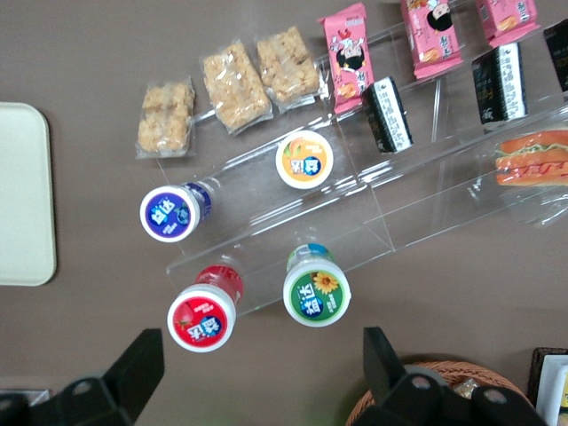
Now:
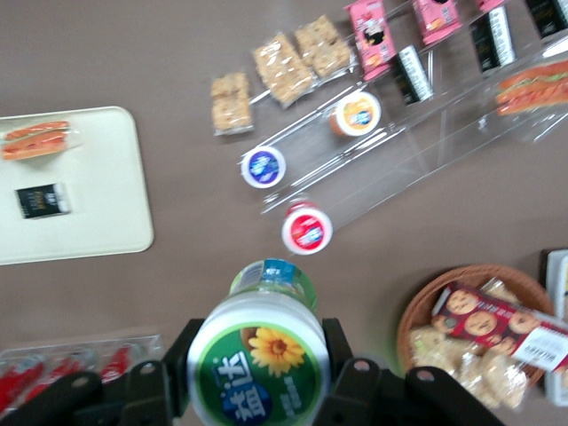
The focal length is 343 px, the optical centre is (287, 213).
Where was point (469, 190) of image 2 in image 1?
[453, 263]
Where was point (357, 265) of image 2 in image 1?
[304, 337]
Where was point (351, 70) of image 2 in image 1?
[321, 98]
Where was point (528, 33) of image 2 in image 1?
[546, 82]
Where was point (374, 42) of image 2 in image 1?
[348, 67]
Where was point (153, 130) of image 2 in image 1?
[71, 139]
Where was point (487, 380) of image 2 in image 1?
out of view
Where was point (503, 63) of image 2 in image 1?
[511, 116]
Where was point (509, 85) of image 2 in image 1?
[515, 149]
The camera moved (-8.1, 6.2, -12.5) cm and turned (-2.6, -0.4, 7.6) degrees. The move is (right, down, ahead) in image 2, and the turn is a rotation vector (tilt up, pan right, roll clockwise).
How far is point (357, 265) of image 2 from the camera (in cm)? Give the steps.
Match in image 1: (304, 337)
Lens distortion: small
Without the rotation = (304, 337) rotated by (2.6, 0.4, -7.6) degrees = (321, 316)
Disparity in y = 316 - 265 = 51 px
Pixels from centre = 316 - 213 = 103 px
Depth = (focal length × move down - pixels from centre × move ahead) / disparity = (343 × 6.2 - 103 × (-12.5)) / 51 = (2126.6 - (-1287.5)) / 51 = 3414.1 / 51 = 66.9 cm
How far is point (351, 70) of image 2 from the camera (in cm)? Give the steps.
Match in image 1: (321, 98)
Lens distortion: small
Without the rotation = (321, 98) rotated by (2.6, 0.4, -7.6) degrees = (307, 77)
Disparity in x = 307 - 351 = -44 px
Pixels from centre = 307 - 287 = 20 px
Depth = (focal length × move right - pixels from centre × move ahead) / disparity = (343 × (-8.1) - 20 × (-12.5)) / (-44) = (-2778.3 - (-250)) / (-44) = -2528.3 / (-44) = 57.5 cm
